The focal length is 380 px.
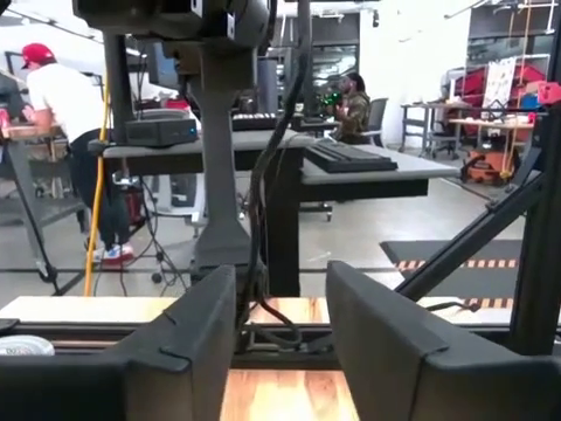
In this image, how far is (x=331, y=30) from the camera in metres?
4.765

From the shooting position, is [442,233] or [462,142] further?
[462,142]

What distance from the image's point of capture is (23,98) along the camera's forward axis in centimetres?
329.0

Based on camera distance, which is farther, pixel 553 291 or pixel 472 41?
pixel 472 41

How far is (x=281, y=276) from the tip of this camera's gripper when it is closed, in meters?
0.808

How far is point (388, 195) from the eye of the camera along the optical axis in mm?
882

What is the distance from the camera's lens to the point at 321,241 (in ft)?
10.040

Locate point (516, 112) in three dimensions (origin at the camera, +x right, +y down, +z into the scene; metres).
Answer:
(2.523, -1.049, 4.262)

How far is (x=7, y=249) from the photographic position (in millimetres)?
2802

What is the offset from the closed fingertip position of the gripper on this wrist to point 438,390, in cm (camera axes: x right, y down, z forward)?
(2.2, 0.7, -5.2)

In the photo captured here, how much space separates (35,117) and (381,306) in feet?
9.368

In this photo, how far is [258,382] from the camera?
0.442m

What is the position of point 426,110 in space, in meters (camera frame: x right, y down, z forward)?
(1.895, -1.309, 5.121)

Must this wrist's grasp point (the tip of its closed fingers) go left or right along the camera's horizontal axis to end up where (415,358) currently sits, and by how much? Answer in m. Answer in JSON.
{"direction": "right", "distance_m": 0.021}

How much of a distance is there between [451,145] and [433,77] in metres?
0.953

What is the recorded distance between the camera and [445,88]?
16.552 ft

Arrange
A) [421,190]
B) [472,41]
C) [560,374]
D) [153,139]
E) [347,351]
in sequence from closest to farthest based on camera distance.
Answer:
1. [560,374]
2. [347,351]
3. [153,139]
4. [421,190]
5. [472,41]

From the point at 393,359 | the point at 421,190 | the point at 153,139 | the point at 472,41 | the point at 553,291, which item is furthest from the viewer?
the point at 472,41

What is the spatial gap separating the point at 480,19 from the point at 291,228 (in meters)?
5.220

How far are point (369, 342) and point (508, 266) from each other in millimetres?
2900

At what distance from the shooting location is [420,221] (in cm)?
353.9

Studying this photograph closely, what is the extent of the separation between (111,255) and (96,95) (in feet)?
3.505

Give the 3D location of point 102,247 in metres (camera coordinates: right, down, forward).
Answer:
(-1.300, 0.269, 2.657)

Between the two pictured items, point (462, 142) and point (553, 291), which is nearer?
point (553, 291)

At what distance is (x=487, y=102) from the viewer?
481.1 centimetres

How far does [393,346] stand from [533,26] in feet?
19.690

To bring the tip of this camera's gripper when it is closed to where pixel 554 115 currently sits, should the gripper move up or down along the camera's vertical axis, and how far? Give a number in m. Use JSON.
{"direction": "up", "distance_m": 0.114}
